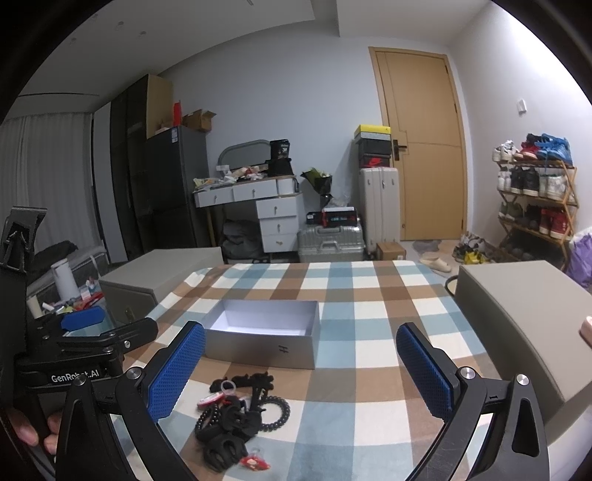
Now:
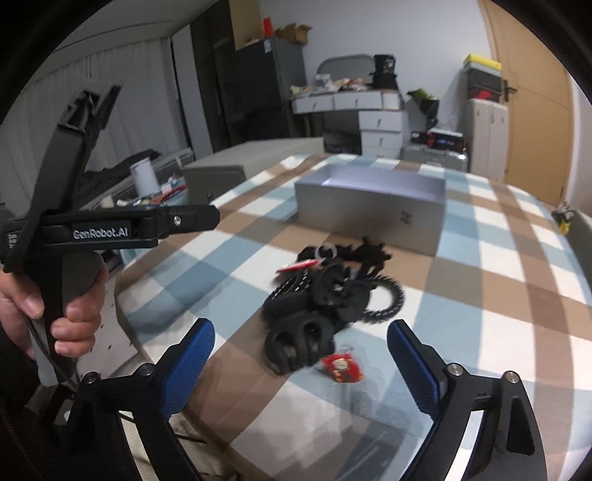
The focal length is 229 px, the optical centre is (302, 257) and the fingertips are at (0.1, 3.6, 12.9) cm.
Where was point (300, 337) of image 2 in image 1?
[223, 451]
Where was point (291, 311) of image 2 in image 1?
[213, 436]
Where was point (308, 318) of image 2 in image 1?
[225, 438]
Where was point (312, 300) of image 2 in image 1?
[224, 428]
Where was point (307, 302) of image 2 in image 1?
[221, 429]
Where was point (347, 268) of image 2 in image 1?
[242, 401]
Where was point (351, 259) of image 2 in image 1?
[248, 385]
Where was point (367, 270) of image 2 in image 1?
[258, 396]
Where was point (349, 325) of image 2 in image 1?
[254, 436]
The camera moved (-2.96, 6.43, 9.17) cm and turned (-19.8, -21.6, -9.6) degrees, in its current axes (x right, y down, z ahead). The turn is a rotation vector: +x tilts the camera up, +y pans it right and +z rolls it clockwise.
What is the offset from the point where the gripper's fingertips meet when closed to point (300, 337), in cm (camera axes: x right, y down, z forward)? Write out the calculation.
In image 1: (223, 451)
Lens distortion: too large to triangulate
Depth ≈ 14.1 cm
Right of the camera ≈ -0.1 cm
Down from the camera ≈ 5.2 cm
Offset = (right, down, depth) - fingertips = (-0.1, 5.2, 14.1) - (0.1, 3.6, 12.9) = (-0.2, 1.6, 1.2) cm
Would closing now pinch that exact spot? maybe
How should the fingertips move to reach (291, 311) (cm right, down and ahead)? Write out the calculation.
In image 1: (213, 436)
Lens distortion: too large to triangulate
Depth ≈ 15.9 cm
Right of the camera ≈ -0.8 cm
Down from the camera ≈ 3.9 cm
Offset = (right, down, depth) - fingertips = (-0.8, 3.9, 15.9) - (0.1, 3.6, 12.9) = (-0.9, 0.3, 3.0) cm
Would closing now pinch that exact spot? no
